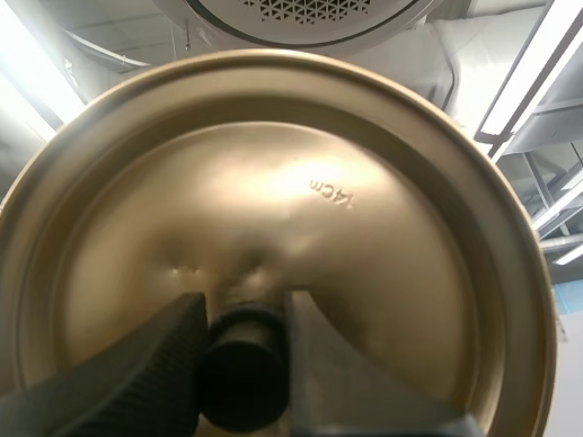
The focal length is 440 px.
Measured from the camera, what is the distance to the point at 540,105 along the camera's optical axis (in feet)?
7.194

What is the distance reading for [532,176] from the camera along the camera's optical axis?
12.659 feet

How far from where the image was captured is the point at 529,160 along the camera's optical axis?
387.8 centimetres

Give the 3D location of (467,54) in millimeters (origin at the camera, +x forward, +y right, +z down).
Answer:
(1951, 797, -744)

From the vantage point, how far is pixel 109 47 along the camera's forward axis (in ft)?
7.018

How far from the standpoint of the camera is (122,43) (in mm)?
2134

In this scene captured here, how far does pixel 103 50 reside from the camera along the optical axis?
2.073m

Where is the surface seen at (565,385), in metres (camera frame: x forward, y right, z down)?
(0.504, 0.319, 0.195)

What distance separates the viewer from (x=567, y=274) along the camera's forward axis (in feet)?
14.573

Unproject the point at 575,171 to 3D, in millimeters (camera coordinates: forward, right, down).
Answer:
(3617, 2390, -394)

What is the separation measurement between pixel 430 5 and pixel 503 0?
1962 mm

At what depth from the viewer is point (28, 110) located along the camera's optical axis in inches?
60.04

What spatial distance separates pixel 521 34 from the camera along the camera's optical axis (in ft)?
6.590
